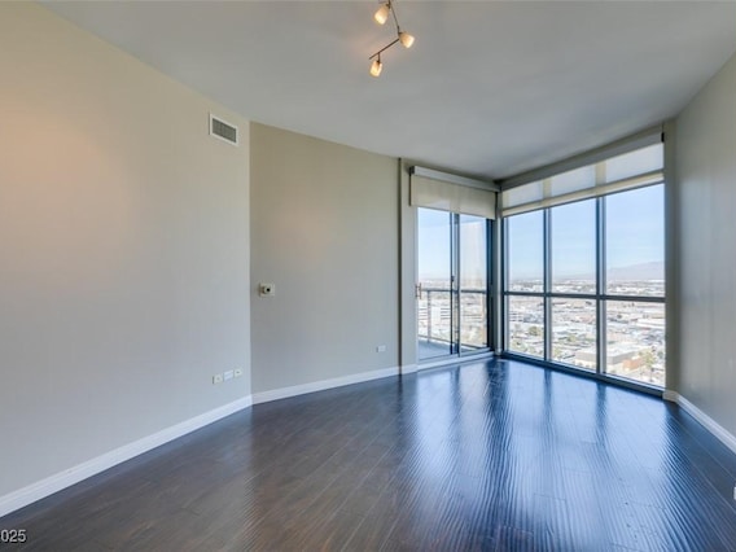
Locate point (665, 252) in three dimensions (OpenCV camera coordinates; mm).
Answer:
(3226, -259, 3825)

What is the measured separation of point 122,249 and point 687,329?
5.15 metres

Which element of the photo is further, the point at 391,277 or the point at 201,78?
the point at 391,277

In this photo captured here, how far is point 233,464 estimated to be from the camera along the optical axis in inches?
102

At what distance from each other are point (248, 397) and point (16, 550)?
2042 millimetres

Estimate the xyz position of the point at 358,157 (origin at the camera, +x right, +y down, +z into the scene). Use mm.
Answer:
(-128, -1555, 4625)

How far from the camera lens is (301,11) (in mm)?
2162

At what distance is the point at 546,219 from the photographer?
5352 millimetres

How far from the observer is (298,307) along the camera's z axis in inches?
162

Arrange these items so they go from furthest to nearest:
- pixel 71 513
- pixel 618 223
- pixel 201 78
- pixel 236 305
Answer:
pixel 618 223, pixel 236 305, pixel 201 78, pixel 71 513

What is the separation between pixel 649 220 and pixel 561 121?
1603 mm

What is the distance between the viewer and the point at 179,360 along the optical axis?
3.03m

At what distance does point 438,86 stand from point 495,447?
3.01 metres

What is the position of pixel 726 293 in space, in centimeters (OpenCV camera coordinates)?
(290, 14, 286)

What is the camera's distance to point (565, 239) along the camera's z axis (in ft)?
16.7

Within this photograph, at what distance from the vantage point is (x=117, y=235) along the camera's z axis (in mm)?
2574

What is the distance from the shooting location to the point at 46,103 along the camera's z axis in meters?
2.19

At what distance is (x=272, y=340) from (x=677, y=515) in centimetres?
348

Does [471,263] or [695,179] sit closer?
[695,179]

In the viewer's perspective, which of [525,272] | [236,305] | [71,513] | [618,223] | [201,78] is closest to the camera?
[71,513]

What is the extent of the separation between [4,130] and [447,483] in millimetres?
3404

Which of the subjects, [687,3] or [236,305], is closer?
[687,3]

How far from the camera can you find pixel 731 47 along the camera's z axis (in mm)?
2503
